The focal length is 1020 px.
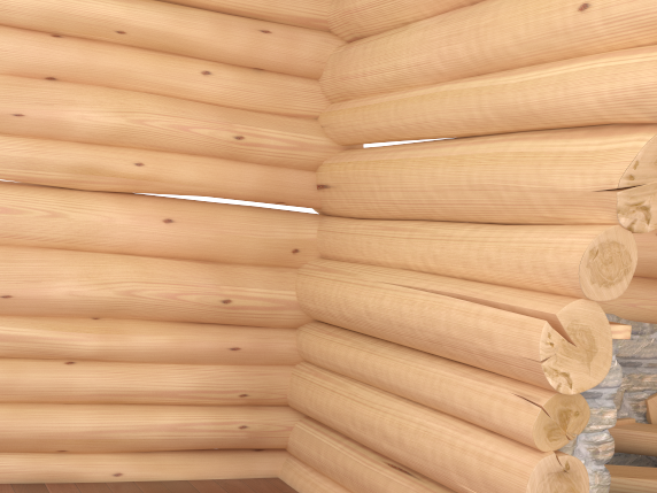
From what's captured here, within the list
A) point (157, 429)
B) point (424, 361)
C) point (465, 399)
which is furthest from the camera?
point (157, 429)

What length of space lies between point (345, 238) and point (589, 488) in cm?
280

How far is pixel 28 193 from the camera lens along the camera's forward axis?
22.5 feet

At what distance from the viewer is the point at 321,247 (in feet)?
24.6

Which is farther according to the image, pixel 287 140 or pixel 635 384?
pixel 287 140

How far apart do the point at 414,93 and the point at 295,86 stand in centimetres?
142

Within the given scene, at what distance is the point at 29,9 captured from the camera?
663 cm

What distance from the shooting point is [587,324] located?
4.74 meters

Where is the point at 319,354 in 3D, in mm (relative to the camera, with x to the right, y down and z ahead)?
(-58, 754, 7101)

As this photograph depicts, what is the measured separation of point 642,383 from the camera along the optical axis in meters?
6.59

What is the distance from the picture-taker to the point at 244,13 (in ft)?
23.8

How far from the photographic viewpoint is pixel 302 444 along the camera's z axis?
7.30 meters

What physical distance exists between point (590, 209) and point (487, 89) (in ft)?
3.45

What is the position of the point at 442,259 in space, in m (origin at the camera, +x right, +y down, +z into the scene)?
(0.66, 0.07, 5.83)

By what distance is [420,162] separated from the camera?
6057 mm

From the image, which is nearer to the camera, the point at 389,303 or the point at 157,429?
the point at 389,303

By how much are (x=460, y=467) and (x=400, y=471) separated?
0.94 metres

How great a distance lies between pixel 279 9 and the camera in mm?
7288

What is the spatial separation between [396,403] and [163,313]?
1910mm

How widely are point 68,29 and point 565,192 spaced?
3.62 metres

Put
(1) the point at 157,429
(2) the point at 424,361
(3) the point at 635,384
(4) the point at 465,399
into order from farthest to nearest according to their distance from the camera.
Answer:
(1) the point at 157,429 > (3) the point at 635,384 > (2) the point at 424,361 > (4) the point at 465,399

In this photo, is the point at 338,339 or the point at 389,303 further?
the point at 338,339

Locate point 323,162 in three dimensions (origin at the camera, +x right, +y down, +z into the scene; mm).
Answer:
(-33, -609, 7510)
